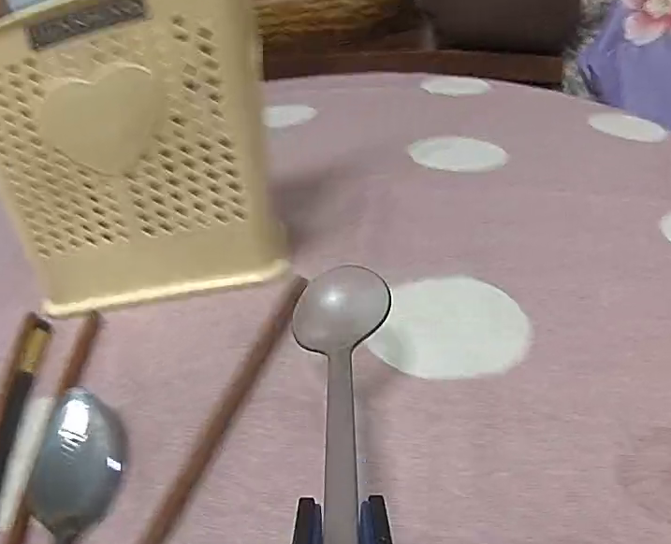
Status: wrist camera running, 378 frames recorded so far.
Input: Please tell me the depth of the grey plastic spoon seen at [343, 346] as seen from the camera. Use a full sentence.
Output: From the look of it, the grey plastic spoon seen at [343, 346] is 19.1 centimetres from the camera.
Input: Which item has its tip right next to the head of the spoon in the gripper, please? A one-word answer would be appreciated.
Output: Chopstick
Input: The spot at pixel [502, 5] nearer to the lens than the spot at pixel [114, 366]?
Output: Nope.
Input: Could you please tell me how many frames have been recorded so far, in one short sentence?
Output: So far, 378 frames have been recorded.
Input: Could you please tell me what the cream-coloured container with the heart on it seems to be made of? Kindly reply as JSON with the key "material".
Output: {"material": "plastic"}
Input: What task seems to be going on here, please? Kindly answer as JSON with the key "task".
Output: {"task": "handling a spoon with the gripper, perhaps to tidy up the utensils"}
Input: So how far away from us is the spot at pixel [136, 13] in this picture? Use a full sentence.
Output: In camera coordinates, the spot at pixel [136, 13] has a depth of 20.6 centimetres.
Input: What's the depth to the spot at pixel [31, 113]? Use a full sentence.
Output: Along the camera's viewing axis, the spot at pixel [31, 113] is 22.2 centimetres out.
